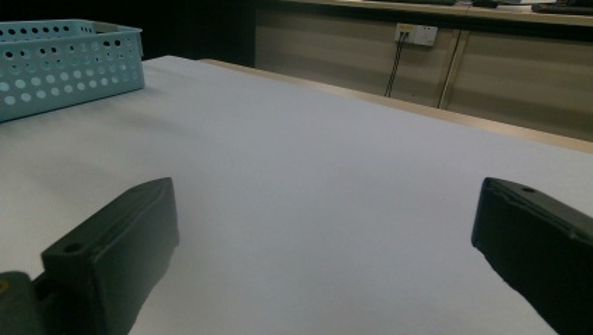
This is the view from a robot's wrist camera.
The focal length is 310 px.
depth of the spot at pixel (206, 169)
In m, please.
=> 0.282 metres.
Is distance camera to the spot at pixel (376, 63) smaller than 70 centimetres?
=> No.
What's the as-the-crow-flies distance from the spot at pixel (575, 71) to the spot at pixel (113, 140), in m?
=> 1.540 metres.
